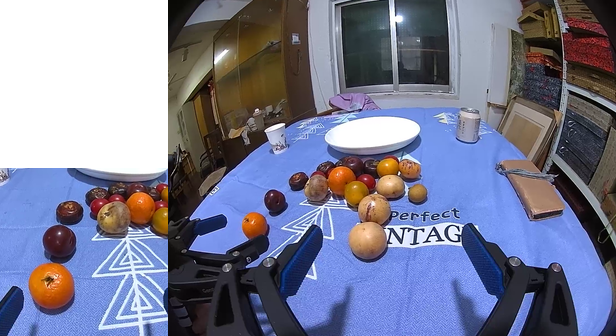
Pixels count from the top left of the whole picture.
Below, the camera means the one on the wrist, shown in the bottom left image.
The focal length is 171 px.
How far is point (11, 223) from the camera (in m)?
0.259
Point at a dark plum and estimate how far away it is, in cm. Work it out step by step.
Location: (59, 241)
Endpoints: (43, 247), (75, 238)
Size in the image = sqrt((75 - 43)^2 + (247 - 238)^2) = 33 px
Actual size: about 3.9 cm
Depth = focal length * actual size / size in the image = 171 * 3.9 / 33 = 20.2 cm
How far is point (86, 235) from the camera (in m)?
0.239
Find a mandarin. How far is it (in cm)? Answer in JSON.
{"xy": [51, 285], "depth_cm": 14.2}
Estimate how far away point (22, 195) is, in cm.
32.3
